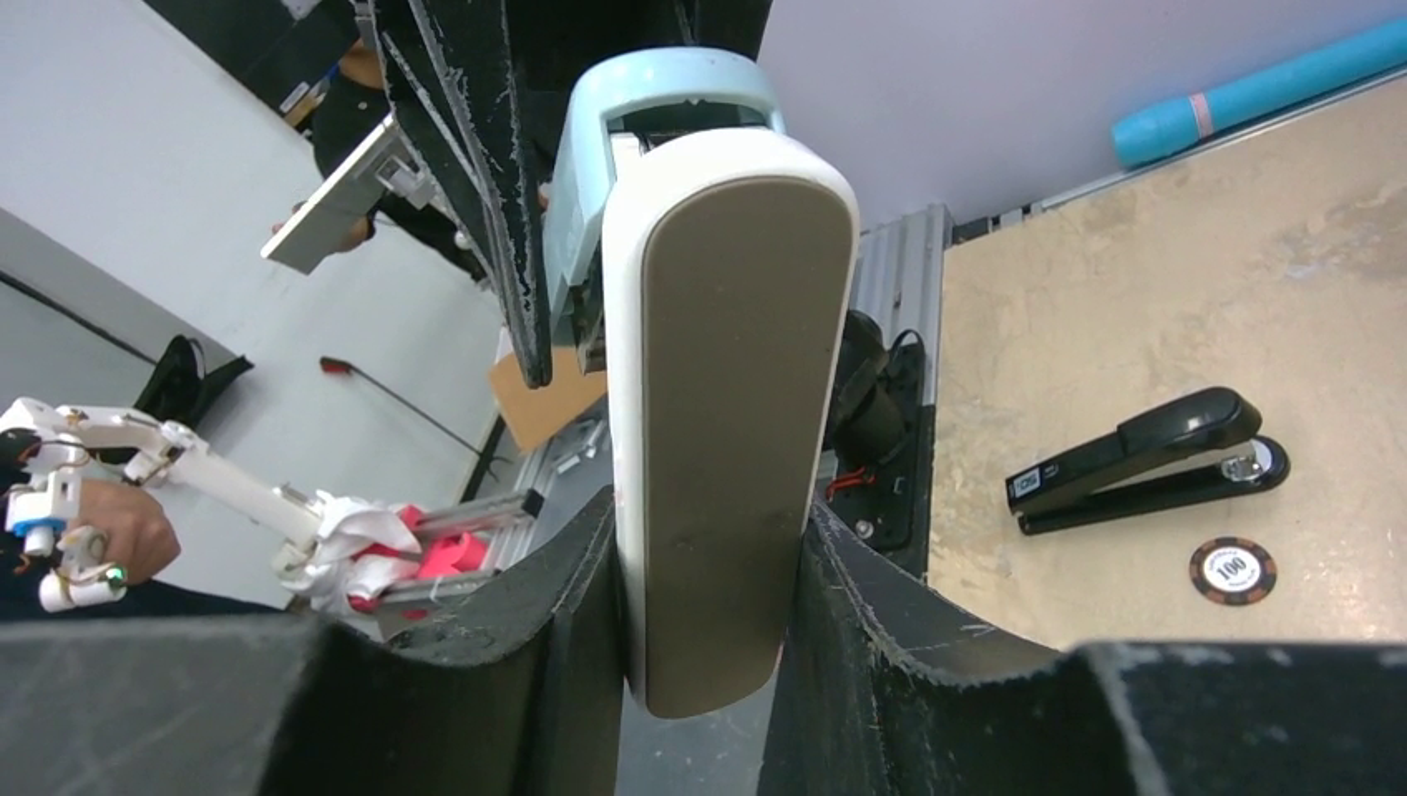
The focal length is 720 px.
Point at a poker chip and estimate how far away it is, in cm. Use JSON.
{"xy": [1233, 564], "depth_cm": 39.5}
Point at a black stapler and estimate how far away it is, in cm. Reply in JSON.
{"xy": [1185, 456], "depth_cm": 40.4}
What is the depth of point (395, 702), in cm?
4.3
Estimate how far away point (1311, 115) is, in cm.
53.8
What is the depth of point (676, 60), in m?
0.088
